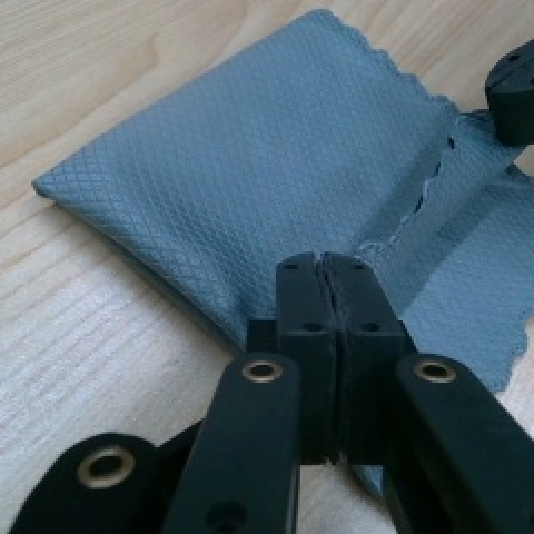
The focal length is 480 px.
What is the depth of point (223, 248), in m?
0.111
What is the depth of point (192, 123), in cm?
13.0
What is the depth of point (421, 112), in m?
0.162
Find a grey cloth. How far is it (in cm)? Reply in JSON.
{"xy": [301, 154], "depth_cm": 13.9}
